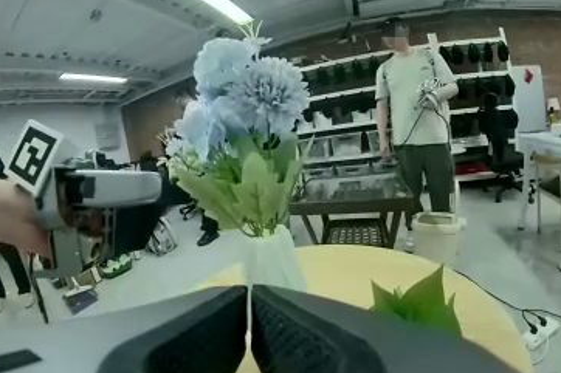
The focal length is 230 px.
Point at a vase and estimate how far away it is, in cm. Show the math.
Pixel: (268, 256)
Opposite edges: (245, 270), (296, 256)
Apparent size = sqrt((296 - 245)^2 + (270 - 256)^2) = 53 px
True size: about 5.0 cm
Distance = focal length * true size / apparent size = 230 * 5.0 / 53 = 21.7 cm
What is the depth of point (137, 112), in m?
5.03
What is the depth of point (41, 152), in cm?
17.7
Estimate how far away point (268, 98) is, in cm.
16.7
